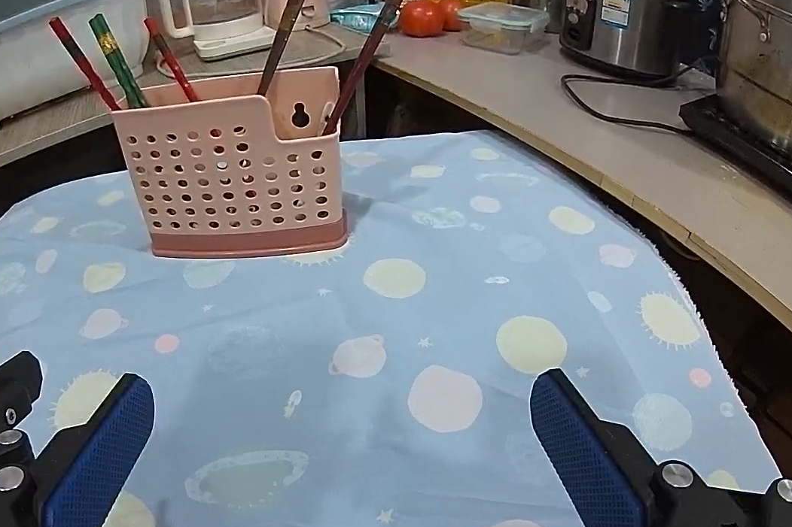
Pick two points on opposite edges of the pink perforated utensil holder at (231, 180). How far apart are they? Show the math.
Physical size ≈ 15.8 cm
Edge pixels: (223, 77), (241, 256)
Size in pixels = √((241 − 223)² + (256 − 77)²) = 180 px
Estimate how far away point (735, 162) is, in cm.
44.9
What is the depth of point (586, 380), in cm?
27.8
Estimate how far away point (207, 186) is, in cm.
36.9
